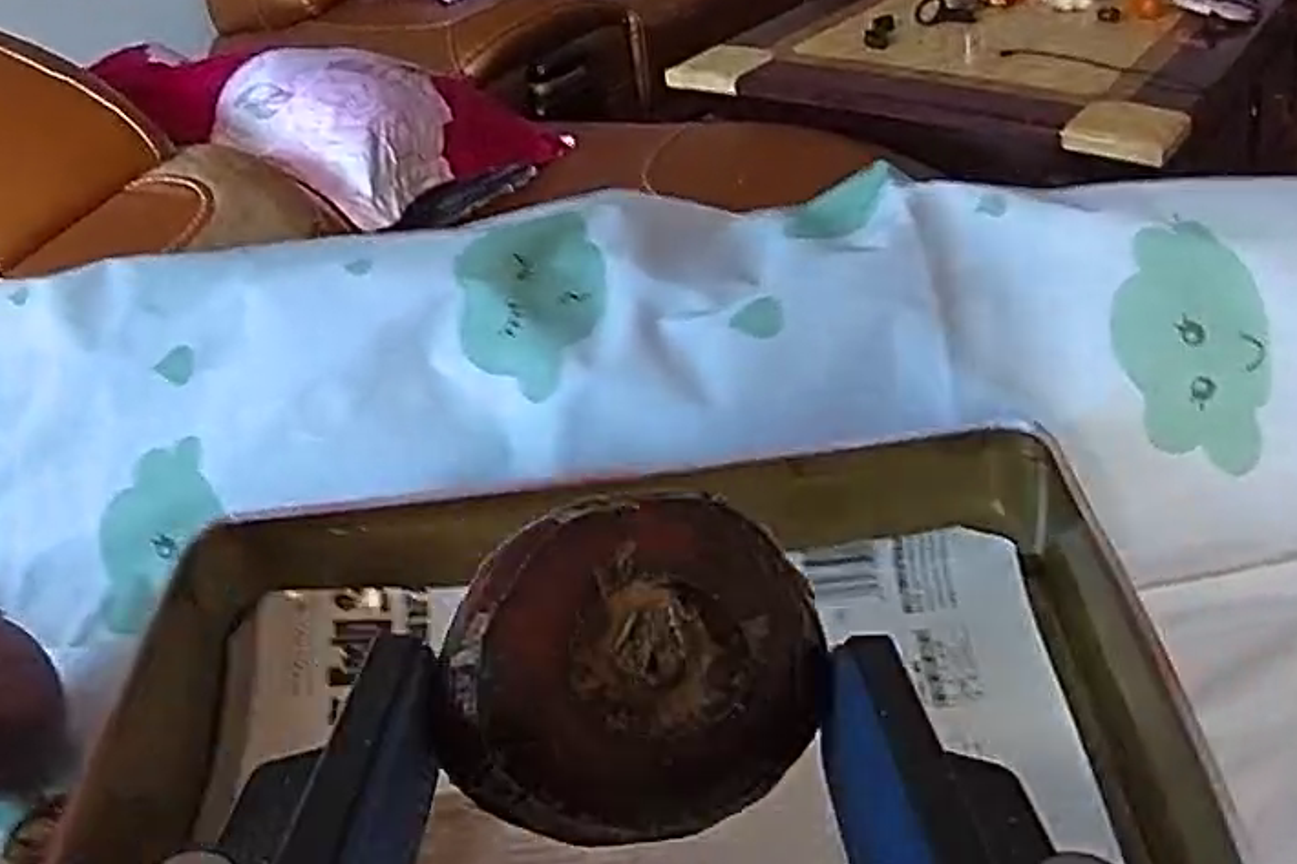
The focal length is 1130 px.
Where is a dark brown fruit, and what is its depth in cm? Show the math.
Location: (634, 654)
Edges: (441, 693), (824, 647)
Size in the image = √((824 - 441)² + (693 - 647)²) = 386 px
Real size ≈ 3.9 cm
Distance = focal length · real size / size in the image = 1130 · 3.9 / 386 = 11.4 cm
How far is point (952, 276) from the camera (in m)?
0.282
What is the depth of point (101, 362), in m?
0.321
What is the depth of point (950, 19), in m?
1.718
